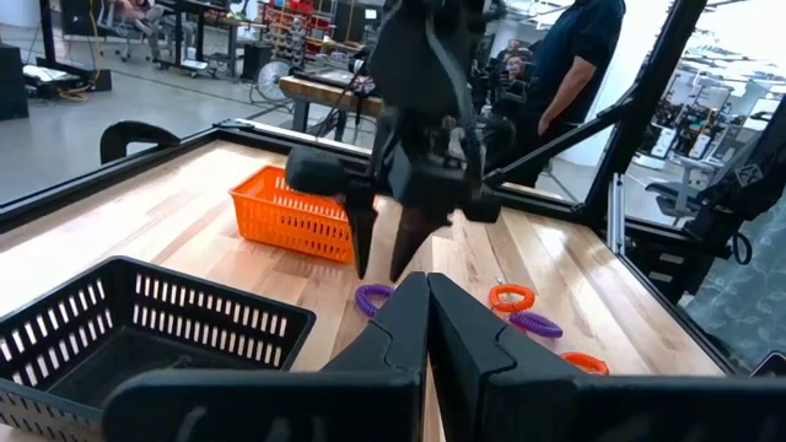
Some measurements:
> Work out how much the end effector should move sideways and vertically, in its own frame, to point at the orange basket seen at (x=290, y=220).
Left: 0.124 m and down: 0.085 m.
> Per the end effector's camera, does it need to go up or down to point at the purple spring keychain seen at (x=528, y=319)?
Down.
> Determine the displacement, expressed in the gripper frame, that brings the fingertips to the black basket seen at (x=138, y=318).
Left: 0.202 m, down: 0.110 m and forward: 0.154 m.
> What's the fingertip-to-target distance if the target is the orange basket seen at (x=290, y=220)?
0.340 m.
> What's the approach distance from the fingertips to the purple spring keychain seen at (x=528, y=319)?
0.250 m.
